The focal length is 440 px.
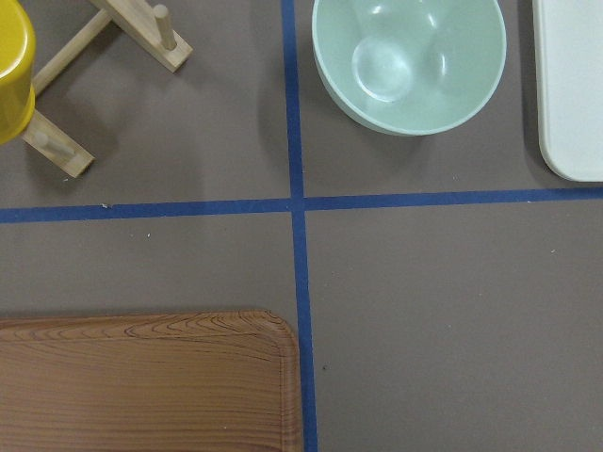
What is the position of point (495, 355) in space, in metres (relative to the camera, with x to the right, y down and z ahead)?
(0.153, 0.101, 0.346)

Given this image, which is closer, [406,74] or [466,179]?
[406,74]

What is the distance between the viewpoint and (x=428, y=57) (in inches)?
12.69

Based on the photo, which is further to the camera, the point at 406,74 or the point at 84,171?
the point at 406,74

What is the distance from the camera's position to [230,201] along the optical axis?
0.319 m

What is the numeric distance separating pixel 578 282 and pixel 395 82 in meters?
0.224

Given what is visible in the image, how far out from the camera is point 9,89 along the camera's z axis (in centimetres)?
21.8

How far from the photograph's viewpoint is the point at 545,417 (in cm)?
35.0

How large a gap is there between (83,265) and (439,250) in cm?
26.2

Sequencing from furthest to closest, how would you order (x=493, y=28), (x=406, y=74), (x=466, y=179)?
(x=466, y=179)
(x=406, y=74)
(x=493, y=28)

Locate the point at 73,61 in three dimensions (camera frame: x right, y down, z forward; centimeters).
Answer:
(-15.9, -11.6, 30.5)

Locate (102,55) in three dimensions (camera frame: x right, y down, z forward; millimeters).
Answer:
(-141, -122, 309)

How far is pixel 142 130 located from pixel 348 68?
0.510ft

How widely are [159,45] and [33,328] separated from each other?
203 mm

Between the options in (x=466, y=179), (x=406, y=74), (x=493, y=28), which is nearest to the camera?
(x=493, y=28)

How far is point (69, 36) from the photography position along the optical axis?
0.303m

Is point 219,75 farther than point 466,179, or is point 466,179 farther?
point 466,179

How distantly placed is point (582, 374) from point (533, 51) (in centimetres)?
26.9

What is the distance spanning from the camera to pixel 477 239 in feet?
1.141

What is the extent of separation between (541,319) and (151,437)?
30.8 cm

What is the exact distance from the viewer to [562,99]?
0.359m

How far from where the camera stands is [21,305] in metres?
0.294

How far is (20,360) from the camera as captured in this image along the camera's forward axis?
11.01 inches
